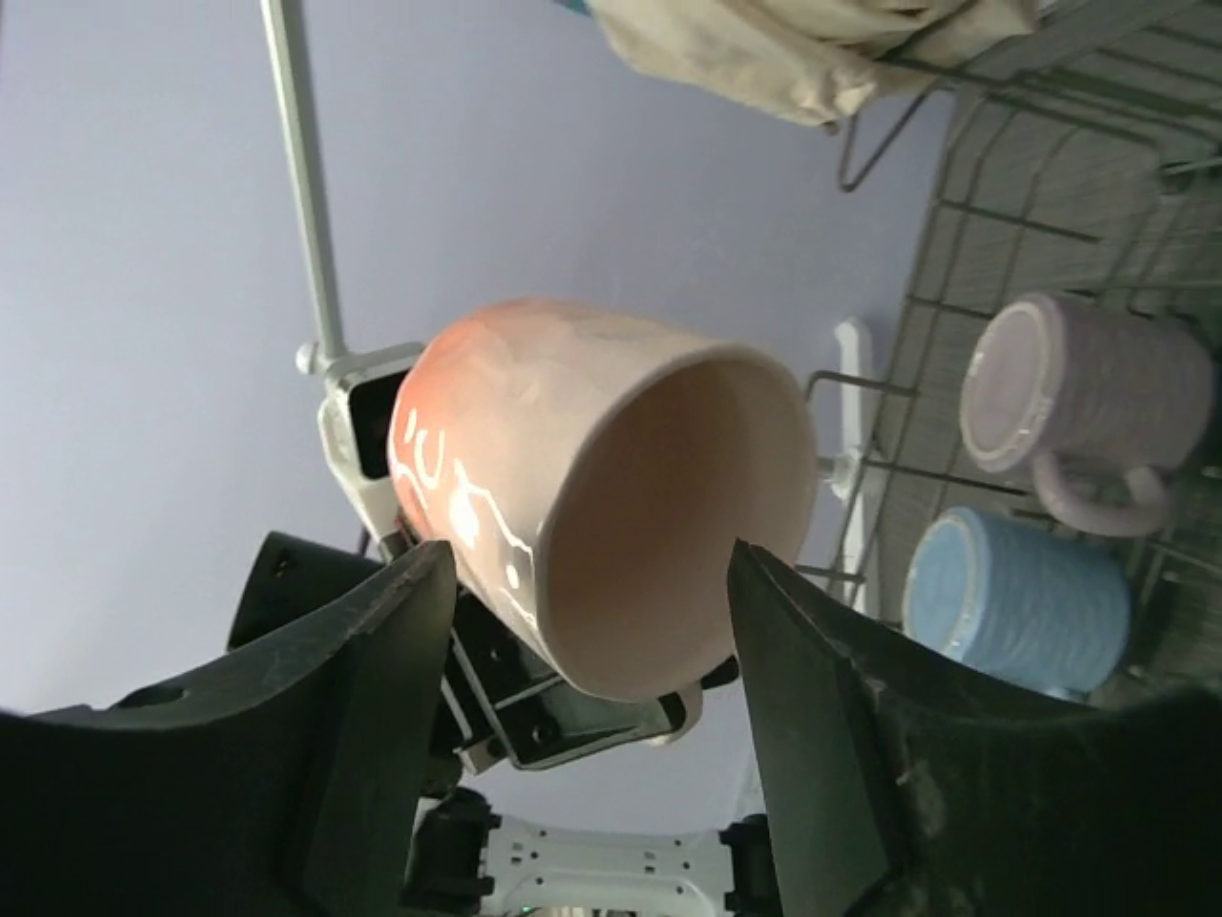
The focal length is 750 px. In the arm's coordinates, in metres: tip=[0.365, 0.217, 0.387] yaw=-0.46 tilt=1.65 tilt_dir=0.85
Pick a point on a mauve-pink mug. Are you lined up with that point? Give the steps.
Mauve-pink mug: at (1079, 409)
Going straight down, the gripper lands at: (589, 556)
Offset right in the image ≈ -0.016 m, ignoring height (the point only appears right of the landing spot because of the viewpoint)
Offset up in the image ≈ 0.208 m
Image right, in the arm's axes = (cos(yaw), sin(yaw)) = (cos(-0.46), sin(-0.46)) = (0.896, -0.444)
Image up, in the arm's axes = (-sin(yaw), cos(yaw)) = (0.444, 0.896)
Move = offset right × image right + offset up × image up = -0.016 × (0.896, -0.444) + 0.208 × (0.444, 0.896) = (0.078, 0.193) m
Target = tip + move = (0.365, 0.217) + (0.078, 0.193) = (0.443, 0.410) m
Length of the move = √(0.078² + 0.193²) = 0.208 m
Lined up (within 0.02 m)? 0.208 ≥ 0.02, so no
